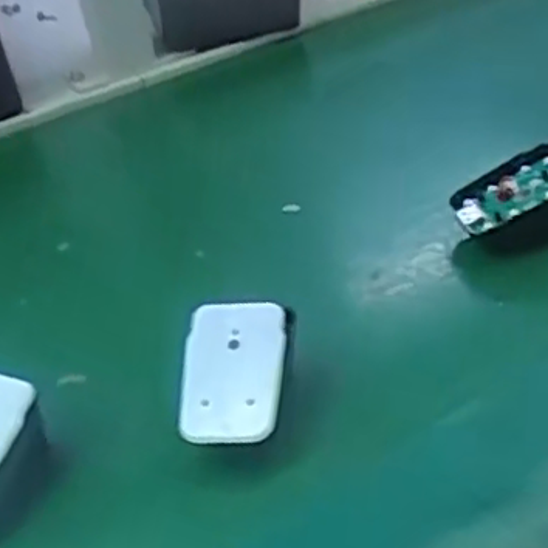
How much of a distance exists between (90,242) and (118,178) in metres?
0.053

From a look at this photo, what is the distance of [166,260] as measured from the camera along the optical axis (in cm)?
73.4

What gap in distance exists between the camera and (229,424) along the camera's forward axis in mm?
398

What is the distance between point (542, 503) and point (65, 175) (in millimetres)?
424

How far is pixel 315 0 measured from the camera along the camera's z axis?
30.90 inches

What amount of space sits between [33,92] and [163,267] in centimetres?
16.4

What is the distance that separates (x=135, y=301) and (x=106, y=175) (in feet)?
0.339

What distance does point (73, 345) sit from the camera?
704mm

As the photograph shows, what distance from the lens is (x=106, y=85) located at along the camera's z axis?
0.692m

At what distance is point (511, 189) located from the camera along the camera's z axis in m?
0.499

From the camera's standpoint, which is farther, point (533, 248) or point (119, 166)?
point (119, 166)

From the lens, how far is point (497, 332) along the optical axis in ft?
2.789

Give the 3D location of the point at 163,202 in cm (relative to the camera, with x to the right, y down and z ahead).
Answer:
(-8.6, -5.6, 71.8)

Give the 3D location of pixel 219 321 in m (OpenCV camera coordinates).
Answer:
(-0.026, 0.022, 0.425)

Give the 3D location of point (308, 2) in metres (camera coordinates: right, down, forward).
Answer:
(0.030, -0.234, 0.787)

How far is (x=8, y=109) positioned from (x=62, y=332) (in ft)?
0.554

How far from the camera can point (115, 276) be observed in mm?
714

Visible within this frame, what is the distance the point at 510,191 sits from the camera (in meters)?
0.499

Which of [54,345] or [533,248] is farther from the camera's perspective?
[54,345]

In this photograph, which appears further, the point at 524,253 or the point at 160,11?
the point at 160,11

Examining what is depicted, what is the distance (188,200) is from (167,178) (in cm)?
2.5
